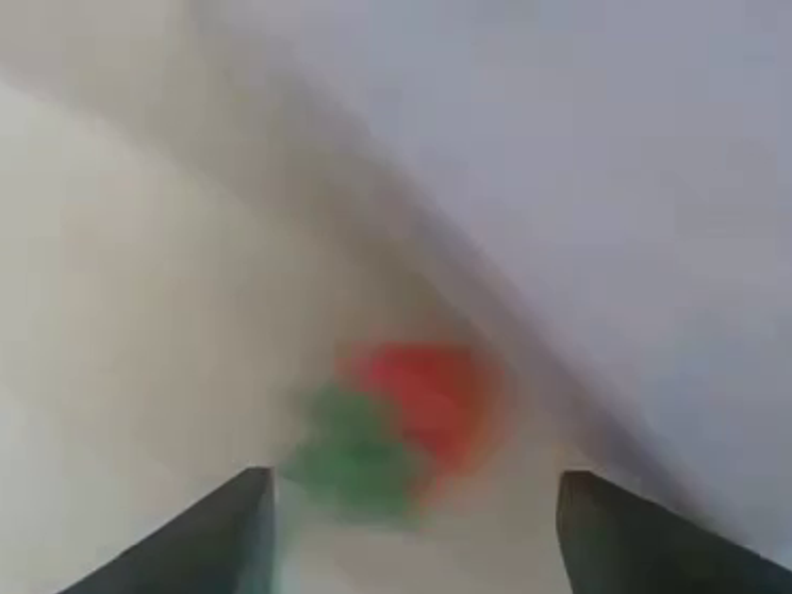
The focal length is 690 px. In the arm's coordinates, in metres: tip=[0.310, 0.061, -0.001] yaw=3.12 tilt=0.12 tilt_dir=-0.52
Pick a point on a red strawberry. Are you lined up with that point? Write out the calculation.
Red strawberry: pixel (420, 416)
Spot straight below the gripper: (436, 481)
Error right in the picture ≈ -0.003 m
Error up in the picture ≈ 0.012 m
Picture right, in the arm's axes = (cos(yaw), sin(yaw)) = (cos(3.12), sin(3.12)) = (-1.000, 0.022)
Picture up, in the arm's axes = (-sin(yaw), cos(yaw)) = (-0.022, -1.000)
Move = error right · picture right + error up · picture up = -0.003 · (-1.000, 0.022) + 0.012 · (-0.022, -1.000) = (0.003, -0.012) m
Target = tip + move = (0.310, 0.061) + (0.003, -0.012) = (0.313, 0.049) m
Length of the move = √(0.003² + (-0.012)²) = 0.012 m
Lined up (within 0.02 m)? 0.012 < 0.02, so yes
